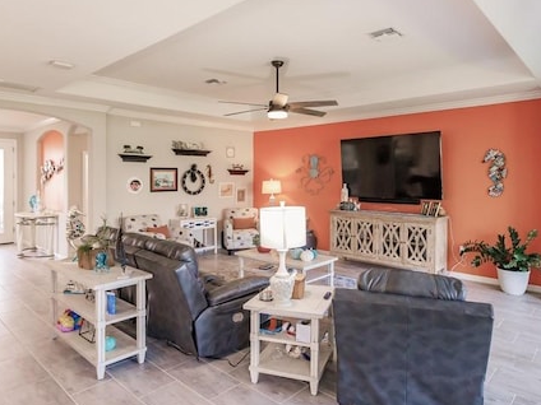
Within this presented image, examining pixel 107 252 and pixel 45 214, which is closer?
pixel 107 252

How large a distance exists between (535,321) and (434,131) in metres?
2.87

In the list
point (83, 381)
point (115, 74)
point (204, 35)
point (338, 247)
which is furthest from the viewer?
point (338, 247)

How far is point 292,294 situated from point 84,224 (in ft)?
15.6

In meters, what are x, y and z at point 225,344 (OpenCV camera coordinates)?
(-0.36, 1.16, 3.23)

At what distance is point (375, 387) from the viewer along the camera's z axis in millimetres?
2271

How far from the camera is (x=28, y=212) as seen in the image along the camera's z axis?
881 cm

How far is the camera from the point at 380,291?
7.30ft

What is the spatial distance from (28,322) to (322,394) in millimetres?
3139

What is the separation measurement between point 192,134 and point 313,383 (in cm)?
588

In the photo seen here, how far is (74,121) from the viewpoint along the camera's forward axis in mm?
5859

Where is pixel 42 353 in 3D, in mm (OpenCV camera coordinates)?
(-1884, 1258, 3423)

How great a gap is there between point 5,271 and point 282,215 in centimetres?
555

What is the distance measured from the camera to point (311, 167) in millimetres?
7276

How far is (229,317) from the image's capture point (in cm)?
321

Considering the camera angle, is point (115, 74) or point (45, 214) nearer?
point (115, 74)

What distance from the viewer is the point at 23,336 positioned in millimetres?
3774

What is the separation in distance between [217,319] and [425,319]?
1.69 metres

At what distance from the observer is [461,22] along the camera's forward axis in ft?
10.7

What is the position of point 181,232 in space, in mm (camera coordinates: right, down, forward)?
(-1567, 533, 7137)

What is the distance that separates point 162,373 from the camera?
3.02 m

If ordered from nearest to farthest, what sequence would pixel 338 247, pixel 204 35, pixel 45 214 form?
pixel 204 35 → pixel 338 247 → pixel 45 214

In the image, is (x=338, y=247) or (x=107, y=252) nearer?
(x=107, y=252)
